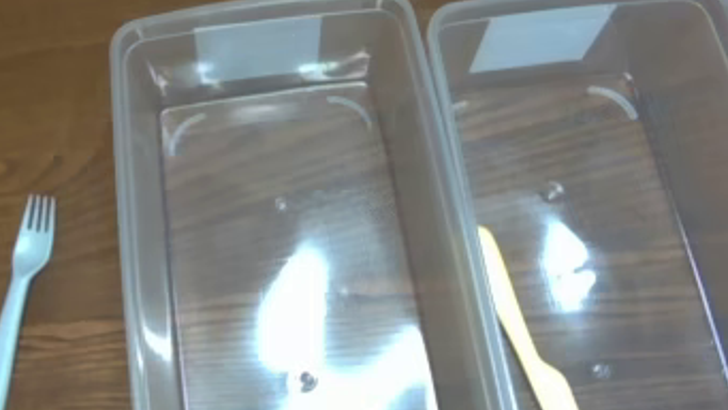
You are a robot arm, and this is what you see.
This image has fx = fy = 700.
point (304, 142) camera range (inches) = 20
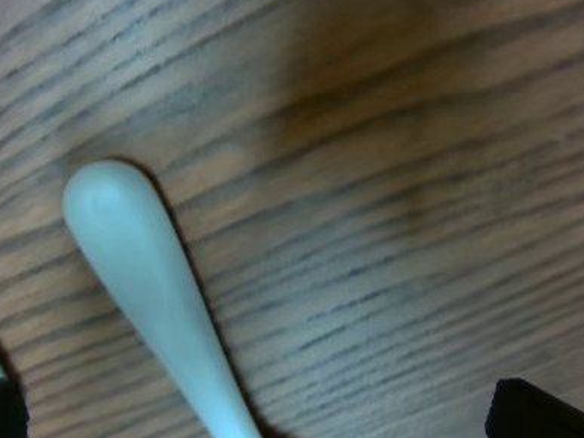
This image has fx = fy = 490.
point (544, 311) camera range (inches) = 5
